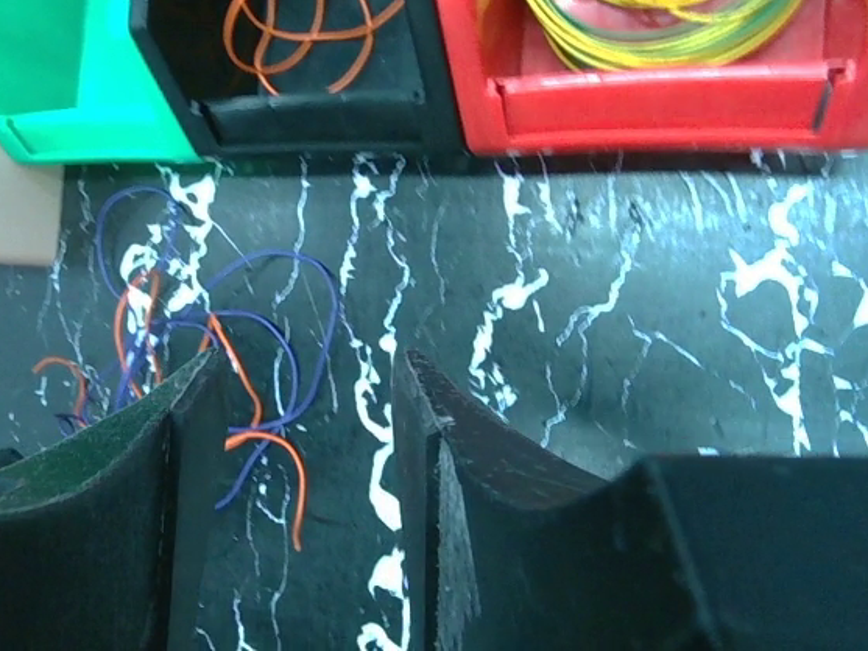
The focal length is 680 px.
The remaining forward travel before the fingers are even with the green bin seen at (36, 52) is 23.3 cm.
In the left-right direction, the red bin seen at (801, 97) is displaced from the claw by 13.8 cm to the right.
The lateral offset of the black bin seen at (388, 114) from the gripper fingertips is 2.6 cm to the right.
The left/right gap between the gripper fingers and the green bin seen at (36, 52) measures 14.7 cm to the left.
The approach-axis offset between the TCP and the black bin seen at (388, 114) is 12.2 cm.
